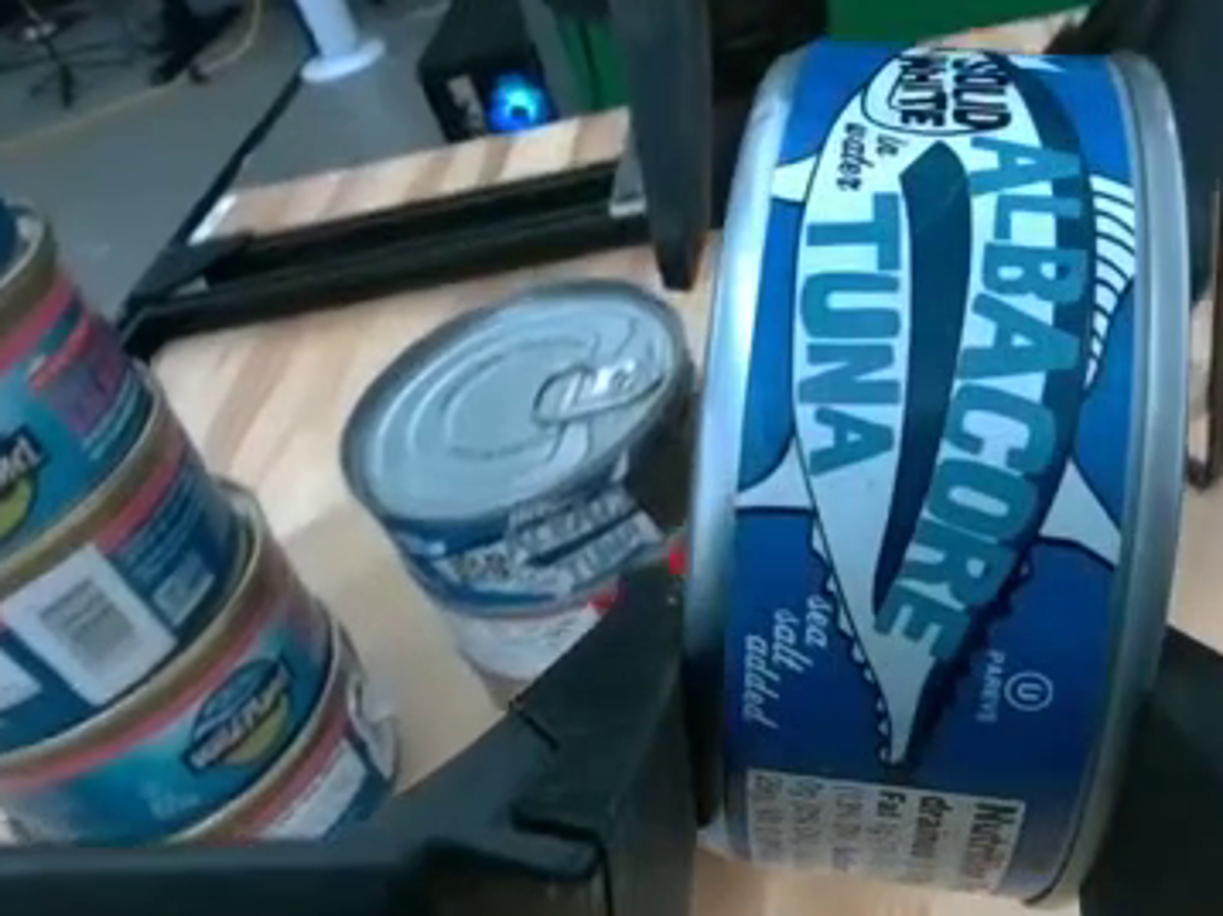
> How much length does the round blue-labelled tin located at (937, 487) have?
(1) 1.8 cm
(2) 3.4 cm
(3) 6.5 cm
(3) 6.5 cm
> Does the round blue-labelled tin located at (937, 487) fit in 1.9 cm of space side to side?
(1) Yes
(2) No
(2) No
